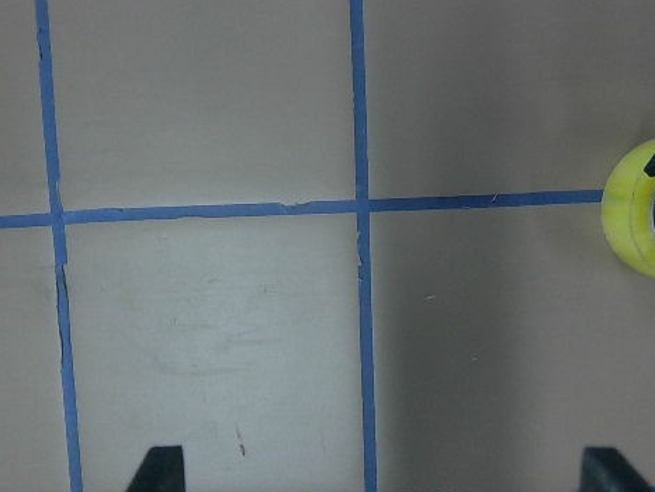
How far off is the spot at pixel x=650, y=380 from whoever took this picture? I need it in millimeters. Return JSON.
=> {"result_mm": 531}
Quick one: depth of the spot at pixel x=69, y=75? I need it in millimeters. Return JSON.
=> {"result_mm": 505}
Determine the distance from the spot at pixel x=10, y=464 to the spot at pixel x=512, y=380. I need it in millimeters. Return JSON.
=> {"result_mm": 424}
What's the depth of the spot at pixel x=491, y=222 in this frame? I need it in millimeters. Return JSON.
=> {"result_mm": 514}
Can you estimate how far the spot at pixel x=491, y=222 is from the spot at pixel x=436, y=481? I need it in millimeters. Return JSON.
=> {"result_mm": 220}
From where this photo was taken, how far away is the spot at pixel x=436, y=481? I need it in millimeters. Return JSON.
=> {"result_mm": 551}
